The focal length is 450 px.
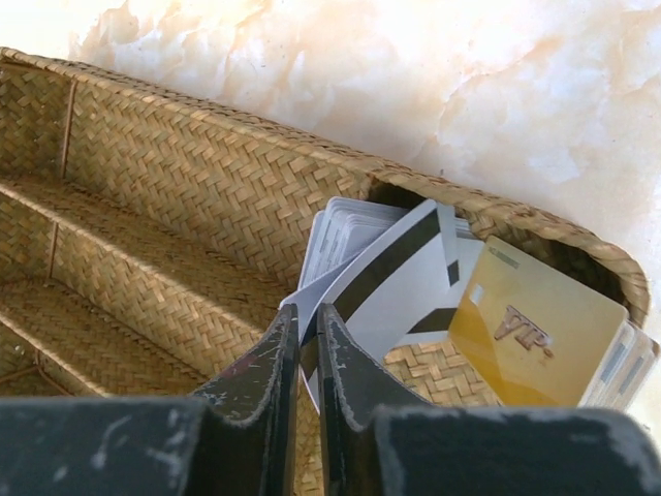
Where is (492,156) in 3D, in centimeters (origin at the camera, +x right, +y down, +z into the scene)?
(7.6, -4.3, 21.1)

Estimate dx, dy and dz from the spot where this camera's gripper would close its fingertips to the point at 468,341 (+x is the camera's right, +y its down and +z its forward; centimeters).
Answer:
(6.6, 1.8, 4.2)

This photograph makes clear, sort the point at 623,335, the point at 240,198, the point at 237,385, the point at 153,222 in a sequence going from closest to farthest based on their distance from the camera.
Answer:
the point at 237,385 < the point at 623,335 < the point at 240,198 < the point at 153,222

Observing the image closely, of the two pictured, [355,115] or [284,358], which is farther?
[355,115]

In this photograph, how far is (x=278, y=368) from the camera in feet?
0.30

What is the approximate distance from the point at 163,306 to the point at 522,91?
9.94 inches

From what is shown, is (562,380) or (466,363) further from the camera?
(466,363)

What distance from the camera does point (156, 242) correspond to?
0.863ft

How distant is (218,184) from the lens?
0.905ft

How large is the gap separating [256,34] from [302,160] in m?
0.08

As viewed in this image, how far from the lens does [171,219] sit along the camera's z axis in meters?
0.29

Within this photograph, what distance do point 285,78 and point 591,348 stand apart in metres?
0.20

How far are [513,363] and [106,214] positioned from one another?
9.89 inches

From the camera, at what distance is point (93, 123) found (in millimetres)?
312

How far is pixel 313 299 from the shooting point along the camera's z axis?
152mm

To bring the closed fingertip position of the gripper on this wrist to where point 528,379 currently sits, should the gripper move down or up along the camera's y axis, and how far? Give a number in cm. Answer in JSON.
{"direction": "down", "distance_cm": 2.7}

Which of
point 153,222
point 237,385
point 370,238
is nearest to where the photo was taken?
point 237,385

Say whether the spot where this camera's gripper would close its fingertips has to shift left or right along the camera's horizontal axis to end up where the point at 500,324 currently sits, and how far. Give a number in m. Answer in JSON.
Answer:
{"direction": "right", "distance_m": 0.074}

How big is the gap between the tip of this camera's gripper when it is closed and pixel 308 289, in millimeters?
9

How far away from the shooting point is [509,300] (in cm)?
17.6

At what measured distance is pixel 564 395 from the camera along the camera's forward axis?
0.15m

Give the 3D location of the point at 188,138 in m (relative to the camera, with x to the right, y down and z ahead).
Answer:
(-0.090, -0.069, 0.281)

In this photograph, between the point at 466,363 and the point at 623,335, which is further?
the point at 466,363

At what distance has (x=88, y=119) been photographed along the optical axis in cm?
31.4

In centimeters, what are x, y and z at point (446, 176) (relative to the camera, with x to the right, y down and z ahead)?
(5.7, -3.5, 22.1)

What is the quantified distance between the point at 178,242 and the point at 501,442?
269mm

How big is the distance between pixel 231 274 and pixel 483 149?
149mm
